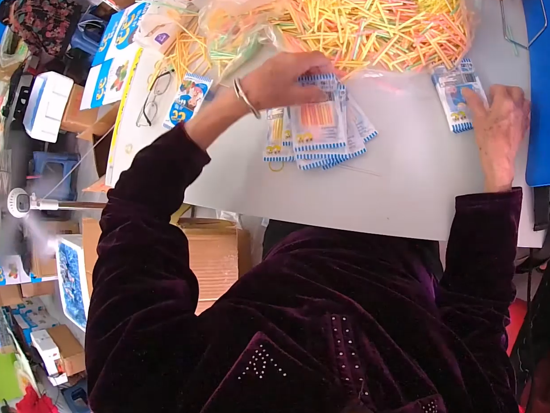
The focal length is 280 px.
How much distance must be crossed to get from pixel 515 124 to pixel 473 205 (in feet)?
0.382

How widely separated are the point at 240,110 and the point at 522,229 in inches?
15.62

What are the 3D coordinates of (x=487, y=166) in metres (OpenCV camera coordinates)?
(0.237, -0.041, 0.237)

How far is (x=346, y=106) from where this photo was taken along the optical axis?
1.108ft

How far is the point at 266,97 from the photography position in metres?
0.274

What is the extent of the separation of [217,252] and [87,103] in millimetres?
952

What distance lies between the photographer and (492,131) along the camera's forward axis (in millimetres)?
227

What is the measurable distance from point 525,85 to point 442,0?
0.607 ft

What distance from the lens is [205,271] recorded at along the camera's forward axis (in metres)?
0.612

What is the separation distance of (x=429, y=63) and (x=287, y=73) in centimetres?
21.0

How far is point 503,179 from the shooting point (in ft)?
0.750

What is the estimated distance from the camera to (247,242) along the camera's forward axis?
1.092m

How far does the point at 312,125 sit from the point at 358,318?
0.233 meters

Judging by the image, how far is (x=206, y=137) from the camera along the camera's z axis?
0.294m

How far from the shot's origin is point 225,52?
39.8 cm

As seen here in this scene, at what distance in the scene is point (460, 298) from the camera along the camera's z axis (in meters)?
0.265

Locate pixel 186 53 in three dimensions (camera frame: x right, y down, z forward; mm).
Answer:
(-186, -293, 460)

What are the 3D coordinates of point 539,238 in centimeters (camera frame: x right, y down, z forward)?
(36.6, 5.8, 25.0)
